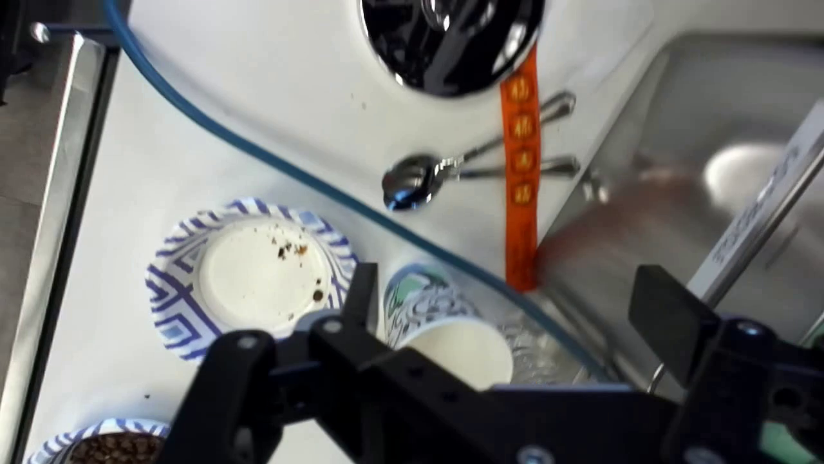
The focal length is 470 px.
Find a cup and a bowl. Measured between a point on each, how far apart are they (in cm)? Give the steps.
Cup: at (436, 324), depth ≈ 30.4 cm
Bowl: at (253, 265), depth ≈ 37.1 cm
Difference in the image plane ≈ 14.4 cm
Depth difference = 37.1 - 30.4 = 6.7 cm
Straight-line distance = sqrt(difference in the image plane^2 + depth difference^2) = sqrt(14.4^2 + 6.7^2) = 15.9 cm
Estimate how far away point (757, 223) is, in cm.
25.0
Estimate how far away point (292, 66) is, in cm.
32.1
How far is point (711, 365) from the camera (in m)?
0.094
